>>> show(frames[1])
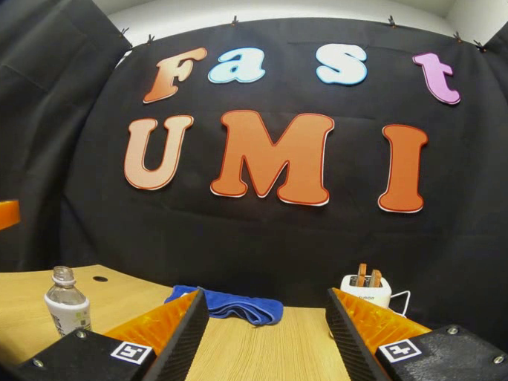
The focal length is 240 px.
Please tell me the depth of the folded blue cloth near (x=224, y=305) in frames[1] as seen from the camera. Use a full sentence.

The estimated depth of the folded blue cloth near (x=224, y=305) in frames[1] from the camera is 59.5 centimeters.

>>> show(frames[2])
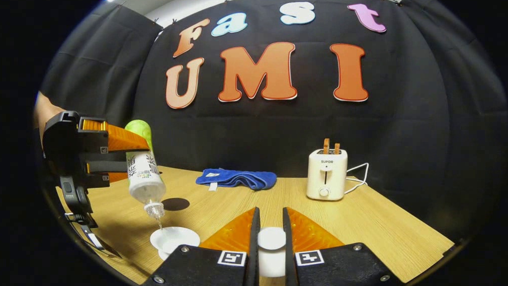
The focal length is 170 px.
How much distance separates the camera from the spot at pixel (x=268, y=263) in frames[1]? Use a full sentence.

Seen from the camera, the spot at pixel (x=268, y=263) in frames[1] lies at a depth of 70.5 centimeters.

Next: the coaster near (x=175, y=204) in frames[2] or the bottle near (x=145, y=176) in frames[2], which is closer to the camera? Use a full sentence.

Weighing the coaster near (x=175, y=204) in frames[2] against the bottle near (x=145, y=176) in frames[2] for camera distance, the nearer is the bottle.

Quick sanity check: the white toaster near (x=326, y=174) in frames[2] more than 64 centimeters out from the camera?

No.

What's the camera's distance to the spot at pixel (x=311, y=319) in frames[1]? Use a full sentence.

The estimated depth of the spot at pixel (x=311, y=319) in frames[1] from the camera is 59.1 centimeters.

